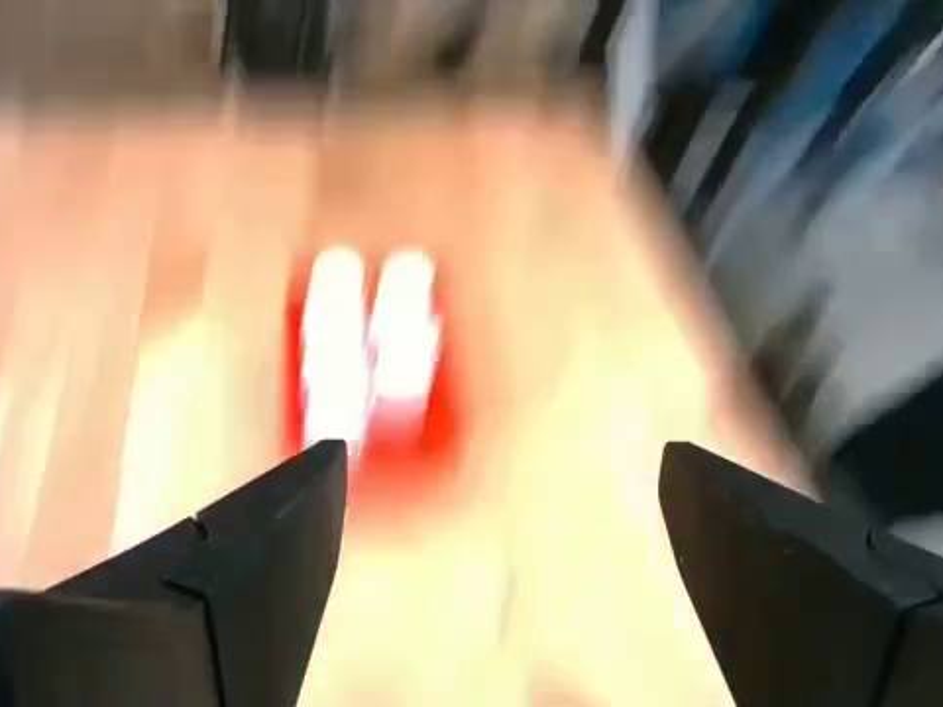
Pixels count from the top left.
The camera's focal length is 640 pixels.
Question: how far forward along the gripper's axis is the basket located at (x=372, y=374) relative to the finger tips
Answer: about 325 millimeters

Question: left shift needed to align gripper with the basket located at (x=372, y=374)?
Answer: yes

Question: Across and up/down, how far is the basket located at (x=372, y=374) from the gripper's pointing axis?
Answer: left by 51 millimeters; down by 107 millimeters

